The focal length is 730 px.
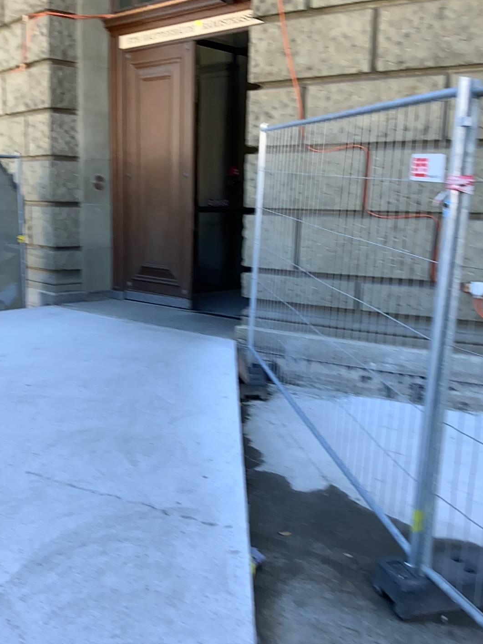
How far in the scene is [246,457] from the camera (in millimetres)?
4526

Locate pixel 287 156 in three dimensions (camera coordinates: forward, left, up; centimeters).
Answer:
(477, -29, 106)

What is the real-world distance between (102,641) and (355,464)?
230cm

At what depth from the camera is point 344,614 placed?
2814 millimetres

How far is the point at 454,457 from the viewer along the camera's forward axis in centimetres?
436

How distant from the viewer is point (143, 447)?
13.5 ft

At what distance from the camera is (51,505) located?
3.36 meters

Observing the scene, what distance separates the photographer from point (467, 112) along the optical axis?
262 cm

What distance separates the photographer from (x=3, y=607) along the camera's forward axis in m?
2.56

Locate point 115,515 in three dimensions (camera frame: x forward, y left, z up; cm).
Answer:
(329, 57, -88)

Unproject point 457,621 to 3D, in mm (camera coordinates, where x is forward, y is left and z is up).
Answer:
(2797, -828, -1148)

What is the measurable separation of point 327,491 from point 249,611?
1.43m

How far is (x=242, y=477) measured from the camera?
13.5 feet

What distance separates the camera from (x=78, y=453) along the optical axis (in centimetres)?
397

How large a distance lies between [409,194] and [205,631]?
184 cm
